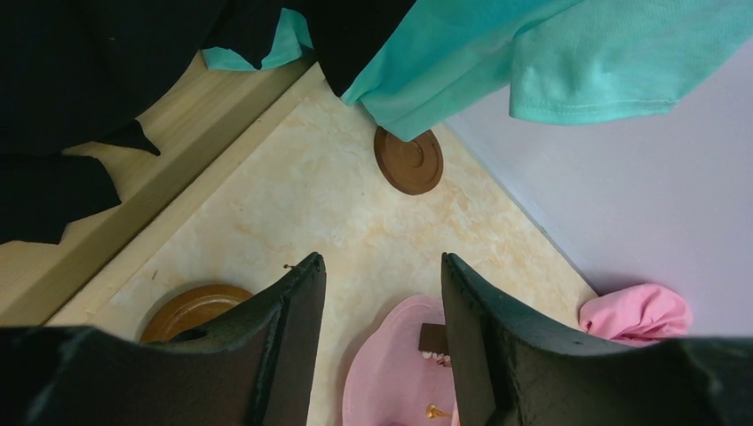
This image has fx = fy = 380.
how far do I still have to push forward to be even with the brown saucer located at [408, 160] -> Approximately 0.295 meters.
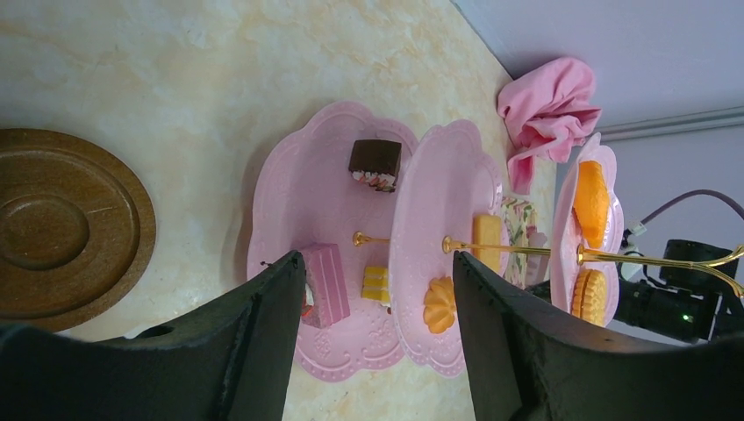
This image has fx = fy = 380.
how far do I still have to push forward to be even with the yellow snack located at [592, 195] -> Approximately 0.071 meters.
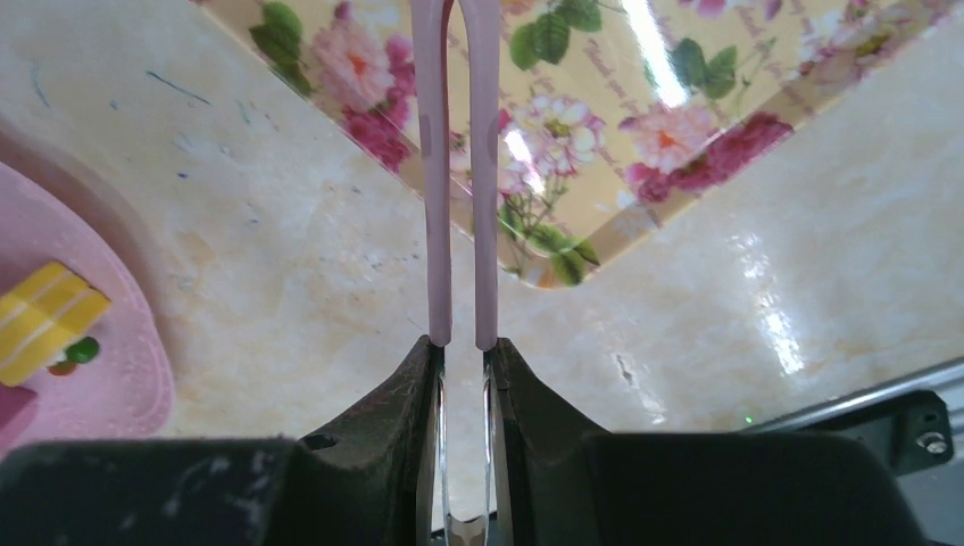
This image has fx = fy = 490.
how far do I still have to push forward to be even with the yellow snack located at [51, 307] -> Approximately 0.055 meters.
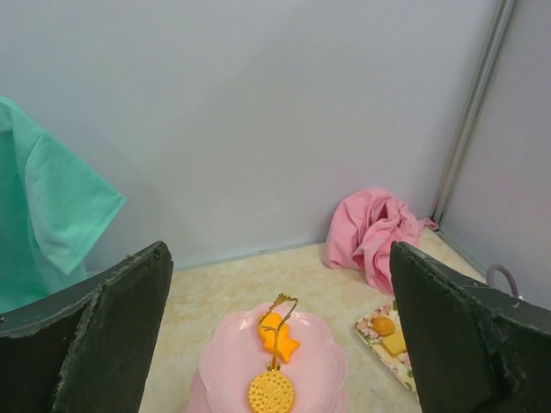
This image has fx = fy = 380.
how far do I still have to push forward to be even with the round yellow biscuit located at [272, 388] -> Approximately 0.020 meters.
